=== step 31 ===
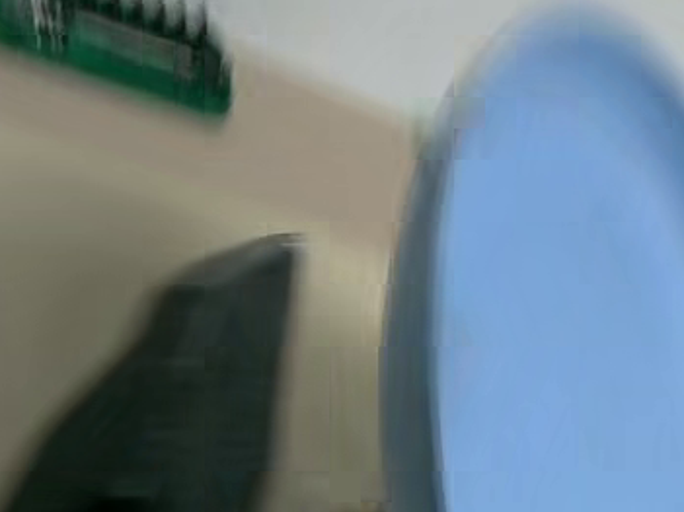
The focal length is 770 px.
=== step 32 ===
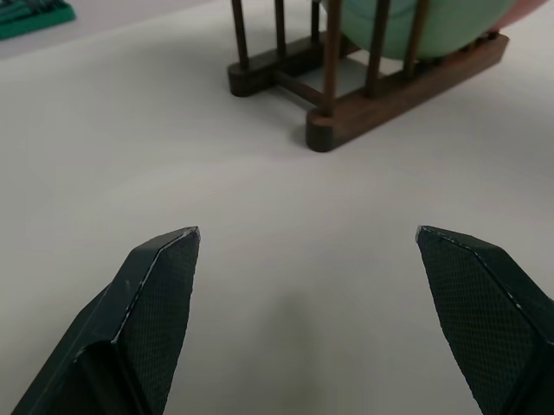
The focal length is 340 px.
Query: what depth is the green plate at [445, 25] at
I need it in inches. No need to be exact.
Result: 8 inches
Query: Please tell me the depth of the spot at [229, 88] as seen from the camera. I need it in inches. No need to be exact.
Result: 11 inches
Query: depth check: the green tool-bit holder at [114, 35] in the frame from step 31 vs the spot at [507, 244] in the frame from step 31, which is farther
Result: the green tool-bit holder at [114, 35] in the frame from step 31
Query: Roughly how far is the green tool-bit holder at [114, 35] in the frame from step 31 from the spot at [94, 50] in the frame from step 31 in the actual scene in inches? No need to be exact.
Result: 1 inch
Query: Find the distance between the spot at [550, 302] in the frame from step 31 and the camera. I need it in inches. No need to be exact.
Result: 7 inches
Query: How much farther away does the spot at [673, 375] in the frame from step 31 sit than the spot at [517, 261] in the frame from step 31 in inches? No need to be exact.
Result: 2 inches
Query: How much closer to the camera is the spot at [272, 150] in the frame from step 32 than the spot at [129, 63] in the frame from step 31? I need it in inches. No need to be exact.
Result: 11 inches
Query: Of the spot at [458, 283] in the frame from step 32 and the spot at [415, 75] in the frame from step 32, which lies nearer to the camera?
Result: the spot at [458, 283] in the frame from step 32
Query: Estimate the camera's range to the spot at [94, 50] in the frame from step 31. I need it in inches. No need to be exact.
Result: 19 inches
